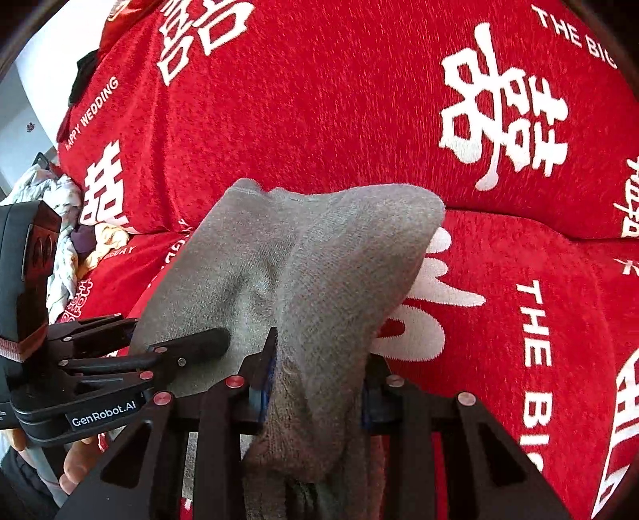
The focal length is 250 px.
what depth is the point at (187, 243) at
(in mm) Approximately 185mm.
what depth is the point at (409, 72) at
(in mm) Approximately 179mm.
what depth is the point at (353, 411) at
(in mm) Approximately 75mm.
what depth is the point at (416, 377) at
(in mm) Approximately 173mm.
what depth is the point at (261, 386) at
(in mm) Approximately 77mm.
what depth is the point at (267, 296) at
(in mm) Approximately 146mm.
